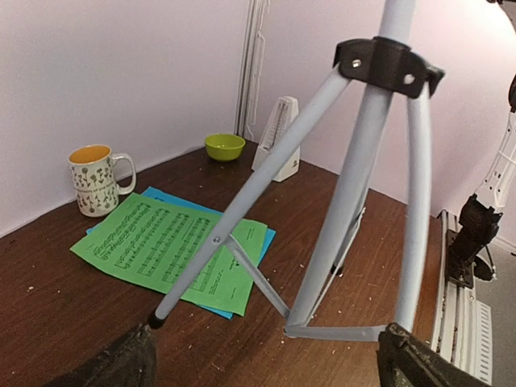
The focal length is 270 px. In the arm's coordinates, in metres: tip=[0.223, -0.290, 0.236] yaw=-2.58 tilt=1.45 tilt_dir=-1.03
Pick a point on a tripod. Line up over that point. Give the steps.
Tripod: at (380, 60)
Where the gripper would land: below the picture
Gap right in the picture ≈ 0.050 m
Gap up in the picture ≈ 0.096 m
Picture right, in the arm's axes = (cos(yaw), sin(yaw)) = (cos(-2.58), sin(-2.58)) = (-0.846, -0.533)
Picture up, in the arm's axes = (-sin(yaw), cos(yaw)) = (0.533, -0.846)
Move = gap right · picture right + gap up · picture up = 0.050 · (-0.846, -0.533) + 0.096 · (0.533, -0.846) = (0.009, -0.108) m
Target = tip + move = (0.223, -0.290) + (0.009, -0.108) = (0.232, -0.398) m
Length of the move = √(0.009² + (-0.108)²) = 0.108 m
Lined up before moving (within 0.02 m)? 0.108 ≥ 0.02, so no
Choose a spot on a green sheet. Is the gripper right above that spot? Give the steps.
Green sheet: at (143, 245)
Where the gripper would land: below the picture
Gap right in the picture ≈ -0.183 m
Gap up in the picture ≈ 0.270 m
Picture right, in the arm's axes = (cos(yaw), sin(yaw)) = (cos(-2.58), sin(-2.58)) = (-0.846, -0.533)
Picture up, in the arm's axes = (-sin(yaw), cos(yaw)) = (0.533, -0.846)
Move = gap right · picture right + gap up · picture up = -0.183 · (-0.846, -0.533) + 0.270 · (0.533, -0.846) = (0.299, -0.131) m
Target = tip + move = (0.223, -0.290) + (0.299, -0.131) = (0.522, -0.421) m
Length of the move = √(0.299² + (-0.131)²) = 0.326 m
Lined up (within 0.02 m)? 0.326 ≥ 0.02, so no
